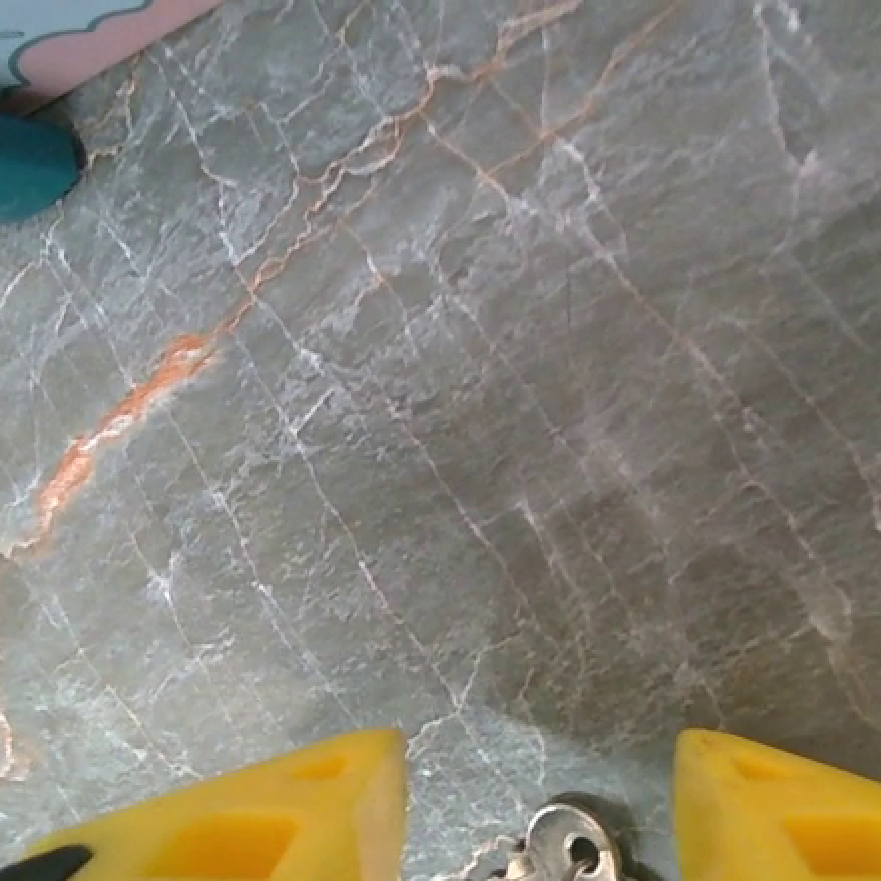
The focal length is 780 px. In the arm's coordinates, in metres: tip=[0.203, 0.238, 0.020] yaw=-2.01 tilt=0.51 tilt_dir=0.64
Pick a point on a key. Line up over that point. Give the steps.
Key: pixel (531, 858)
Spot straight below the gripper: (565, 736)
Gap right in the image ~ -0.005 m
Gap up in the image ~ -0.020 m
Image right, in the arm's axes = (cos(yaw), sin(yaw)) = (cos(-2.01), sin(-2.01)) = (-0.425, -0.905)
Image up, in the arm's axes = (-sin(yaw), cos(yaw)) = (0.905, -0.425)
Move = gap right * image right + gap up * image up = -0.005 * (-0.425, -0.905) + (-0.020) * (0.905, -0.425) = (-0.016, 0.013) m
Goal = tip + move = (0.203, 0.238) + (-0.016, 0.013) = (0.187, 0.251) m
Distance to move = sqrt((-0.016)**2 + 0.013**2) = 0.021 m
Lined up before moving (within 0.02 m)? 0.021 >= 0.02, so no
